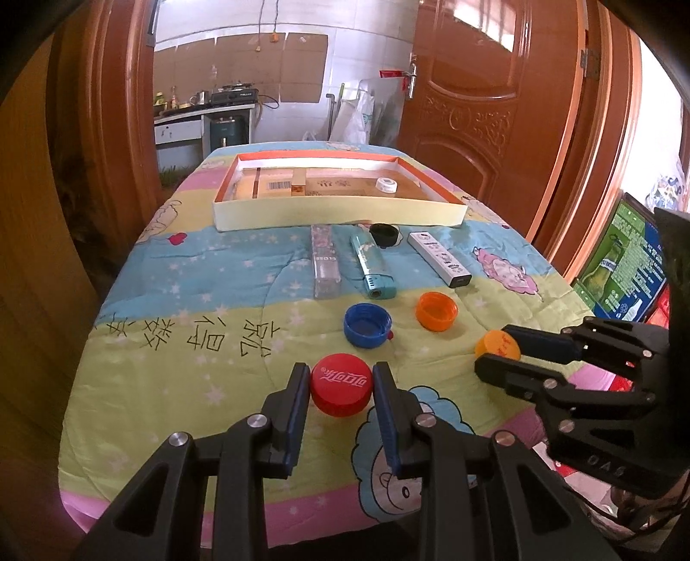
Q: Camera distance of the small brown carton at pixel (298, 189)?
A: About 30.9 cm.
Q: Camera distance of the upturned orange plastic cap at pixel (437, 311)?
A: About 18.8 cm.
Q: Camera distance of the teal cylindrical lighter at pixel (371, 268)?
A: About 21.1 cm.
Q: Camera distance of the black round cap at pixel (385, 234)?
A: About 26.9 cm.
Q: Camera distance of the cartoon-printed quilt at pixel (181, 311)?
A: About 16.4 cm.
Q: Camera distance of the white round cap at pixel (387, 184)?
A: About 34.5 cm.
